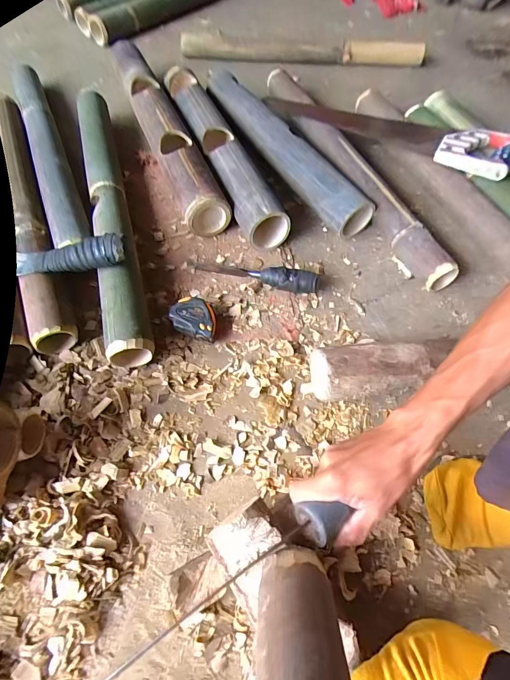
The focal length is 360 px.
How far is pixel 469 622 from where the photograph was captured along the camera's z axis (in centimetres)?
38.4

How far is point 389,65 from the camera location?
3.101ft

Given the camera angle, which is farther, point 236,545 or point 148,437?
point 148,437

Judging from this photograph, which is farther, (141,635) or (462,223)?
(462,223)

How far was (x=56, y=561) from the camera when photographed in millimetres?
384

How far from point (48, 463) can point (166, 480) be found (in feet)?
0.482

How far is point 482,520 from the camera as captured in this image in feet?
1.326

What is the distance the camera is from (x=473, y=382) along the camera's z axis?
0.309 m

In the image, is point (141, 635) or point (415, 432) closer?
point (415, 432)

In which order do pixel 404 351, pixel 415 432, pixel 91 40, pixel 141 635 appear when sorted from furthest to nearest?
pixel 91 40 > pixel 404 351 > pixel 141 635 > pixel 415 432

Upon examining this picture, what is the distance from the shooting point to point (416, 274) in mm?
583

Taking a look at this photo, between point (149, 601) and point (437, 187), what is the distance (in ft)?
2.512

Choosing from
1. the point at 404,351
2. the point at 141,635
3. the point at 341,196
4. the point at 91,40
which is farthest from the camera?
the point at 91,40

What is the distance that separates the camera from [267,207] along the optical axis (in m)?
0.562

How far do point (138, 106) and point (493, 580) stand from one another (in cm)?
97.7

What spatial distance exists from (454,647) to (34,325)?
0.551 metres

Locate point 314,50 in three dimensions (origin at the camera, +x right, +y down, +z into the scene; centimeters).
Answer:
(15.6, -76.2, 93.7)

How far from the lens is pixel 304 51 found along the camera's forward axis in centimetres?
94.8

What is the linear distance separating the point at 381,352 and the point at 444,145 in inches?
16.95

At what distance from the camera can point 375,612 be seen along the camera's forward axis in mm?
389

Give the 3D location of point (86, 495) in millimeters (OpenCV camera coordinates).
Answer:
(-200, 185, 423)

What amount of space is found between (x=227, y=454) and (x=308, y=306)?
262 millimetres

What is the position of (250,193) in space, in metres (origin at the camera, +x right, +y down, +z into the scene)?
(-0.007, -0.239, 0.579)
